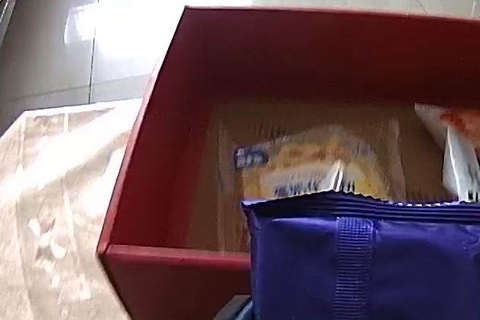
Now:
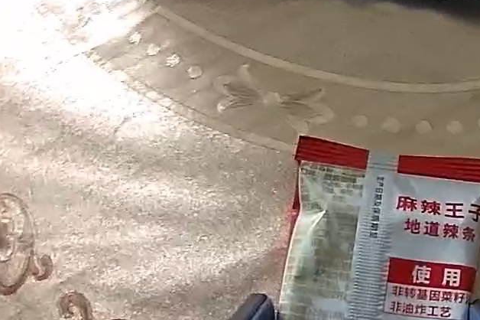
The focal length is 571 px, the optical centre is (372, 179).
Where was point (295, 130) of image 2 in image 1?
out of view
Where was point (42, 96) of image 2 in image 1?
out of view
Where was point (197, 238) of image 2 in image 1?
out of view
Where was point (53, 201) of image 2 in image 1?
out of view
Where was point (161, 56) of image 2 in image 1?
out of view
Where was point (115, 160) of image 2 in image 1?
out of view
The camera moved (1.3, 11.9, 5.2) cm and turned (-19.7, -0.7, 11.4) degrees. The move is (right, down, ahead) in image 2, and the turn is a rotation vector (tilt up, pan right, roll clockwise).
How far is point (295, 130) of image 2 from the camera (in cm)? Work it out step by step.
Same point in image 1: out of view, so can't triangulate
Estimated depth ≈ 18.4 cm
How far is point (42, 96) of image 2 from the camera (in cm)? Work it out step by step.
Same point in image 1: out of view, so can't triangulate
Estimated depth ≈ 18.8 cm
